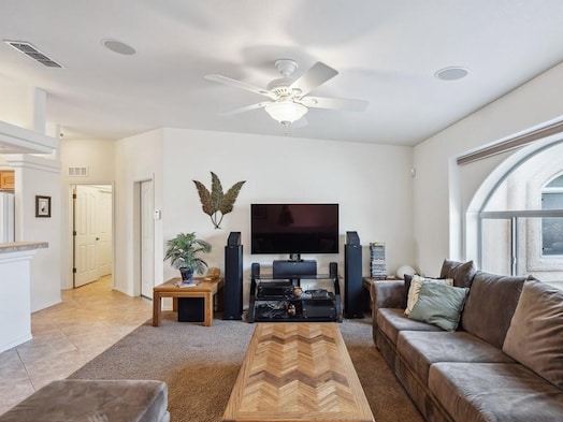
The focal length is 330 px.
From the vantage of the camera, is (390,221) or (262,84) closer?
(262,84)

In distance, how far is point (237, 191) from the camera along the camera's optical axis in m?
4.99

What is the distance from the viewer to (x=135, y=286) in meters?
5.76

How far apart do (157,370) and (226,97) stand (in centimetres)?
274

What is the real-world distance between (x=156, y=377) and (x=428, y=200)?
3.87m

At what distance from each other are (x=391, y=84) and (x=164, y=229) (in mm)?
3683

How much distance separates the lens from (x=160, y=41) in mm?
2505

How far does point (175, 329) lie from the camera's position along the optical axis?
13.3 feet

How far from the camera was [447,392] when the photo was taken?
5.69ft

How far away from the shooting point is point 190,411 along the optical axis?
2.29 metres

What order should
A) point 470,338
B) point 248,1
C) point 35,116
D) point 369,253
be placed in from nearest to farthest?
point 248,1 → point 470,338 → point 35,116 → point 369,253

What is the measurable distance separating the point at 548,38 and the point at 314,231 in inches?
128

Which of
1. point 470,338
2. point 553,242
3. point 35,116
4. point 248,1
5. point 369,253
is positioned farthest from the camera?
point 369,253

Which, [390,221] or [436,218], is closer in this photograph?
[436,218]

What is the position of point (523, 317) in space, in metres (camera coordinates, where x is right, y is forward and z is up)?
(1.50, 2.01, -0.66)

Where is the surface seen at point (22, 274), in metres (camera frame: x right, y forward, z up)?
(-2.80, 3.70, -0.69)

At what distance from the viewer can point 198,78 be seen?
3163 mm

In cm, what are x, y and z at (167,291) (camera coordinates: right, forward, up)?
(-139, 411, -99)

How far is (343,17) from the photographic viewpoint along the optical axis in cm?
202

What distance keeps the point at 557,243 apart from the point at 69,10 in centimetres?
420

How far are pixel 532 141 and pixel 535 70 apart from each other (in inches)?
23.9

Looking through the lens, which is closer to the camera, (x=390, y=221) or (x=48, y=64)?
(x=48, y=64)

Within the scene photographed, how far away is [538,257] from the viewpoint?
9.96ft
